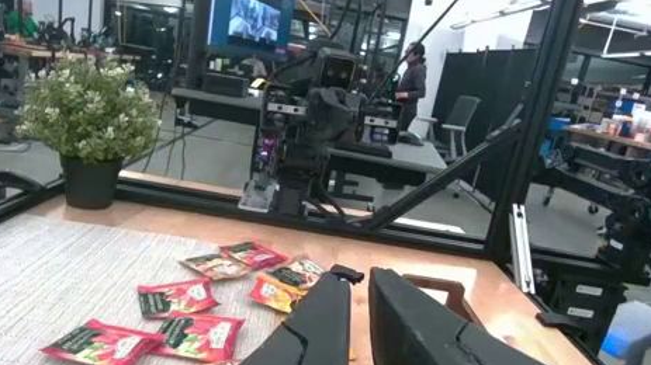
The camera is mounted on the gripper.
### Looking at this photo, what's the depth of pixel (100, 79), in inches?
24.1

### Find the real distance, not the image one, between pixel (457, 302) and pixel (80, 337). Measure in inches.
14.4

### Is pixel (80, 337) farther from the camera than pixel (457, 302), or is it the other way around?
pixel (457, 302)

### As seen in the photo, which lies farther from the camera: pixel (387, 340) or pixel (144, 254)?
pixel (144, 254)

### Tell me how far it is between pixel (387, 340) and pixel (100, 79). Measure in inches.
25.1

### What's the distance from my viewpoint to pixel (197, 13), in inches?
47.1

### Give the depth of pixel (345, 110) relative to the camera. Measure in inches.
21.6

